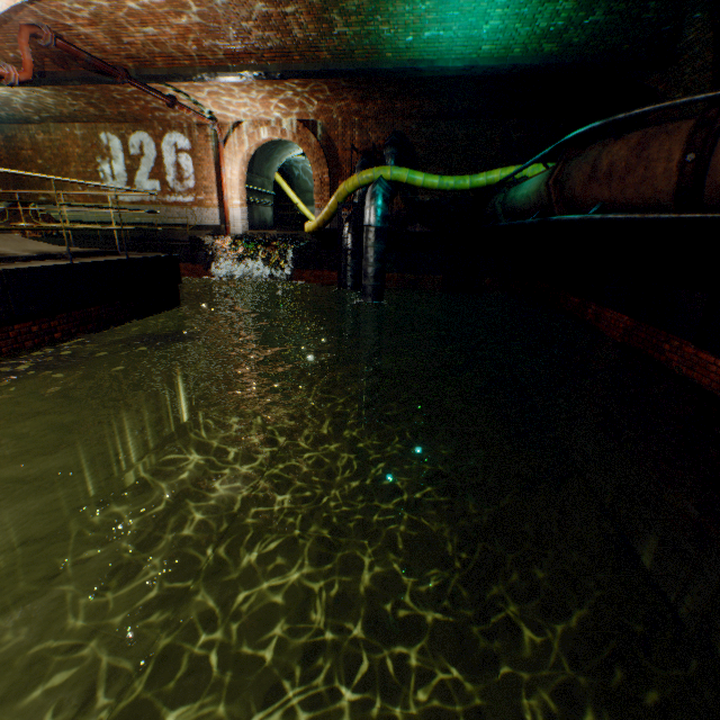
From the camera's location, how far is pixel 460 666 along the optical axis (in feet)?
17.1

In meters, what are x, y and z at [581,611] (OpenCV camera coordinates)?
(3.43, 3.91, 5.59)

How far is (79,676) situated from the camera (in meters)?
4.80

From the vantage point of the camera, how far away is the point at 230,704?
483 centimetres

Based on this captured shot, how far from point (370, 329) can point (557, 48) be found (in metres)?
7.46

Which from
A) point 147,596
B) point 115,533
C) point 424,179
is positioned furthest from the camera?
point 424,179

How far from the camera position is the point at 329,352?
14.0 meters

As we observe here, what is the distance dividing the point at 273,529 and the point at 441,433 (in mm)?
5864

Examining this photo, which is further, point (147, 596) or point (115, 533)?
point (115, 533)

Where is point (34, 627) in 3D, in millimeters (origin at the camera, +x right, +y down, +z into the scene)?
(-4615, 3786, 5102)

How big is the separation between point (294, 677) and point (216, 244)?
1289 centimetres

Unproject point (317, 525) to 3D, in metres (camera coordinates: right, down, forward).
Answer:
(-0.89, 3.49, 7.56)

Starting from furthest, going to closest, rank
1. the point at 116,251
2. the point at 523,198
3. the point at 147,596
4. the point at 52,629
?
the point at 116,251, the point at 523,198, the point at 147,596, the point at 52,629

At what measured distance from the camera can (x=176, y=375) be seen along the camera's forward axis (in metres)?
9.05

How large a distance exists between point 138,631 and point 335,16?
11488 millimetres

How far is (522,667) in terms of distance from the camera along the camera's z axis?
5086mm

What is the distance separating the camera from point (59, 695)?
4590 mm

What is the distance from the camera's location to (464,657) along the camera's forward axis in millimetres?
5309

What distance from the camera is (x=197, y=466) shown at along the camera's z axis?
865 cm

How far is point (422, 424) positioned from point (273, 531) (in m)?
5.90

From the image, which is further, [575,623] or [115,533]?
[115,533]

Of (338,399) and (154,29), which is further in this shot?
(338,399)

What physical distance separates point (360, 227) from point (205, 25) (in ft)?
18.7
